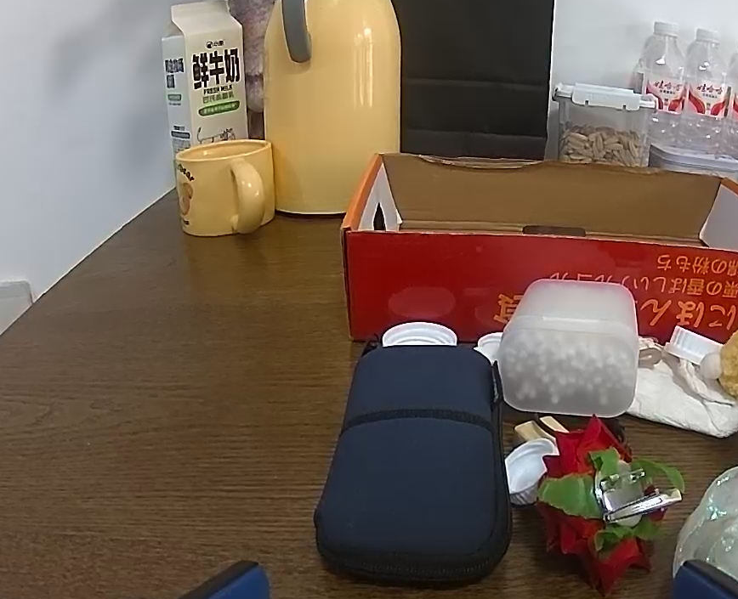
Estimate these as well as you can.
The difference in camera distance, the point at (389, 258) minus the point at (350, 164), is -25.8 centimeters.
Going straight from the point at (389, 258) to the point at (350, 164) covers 28.2 centimeters.
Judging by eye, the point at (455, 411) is 26.1 centimeters from the camera.
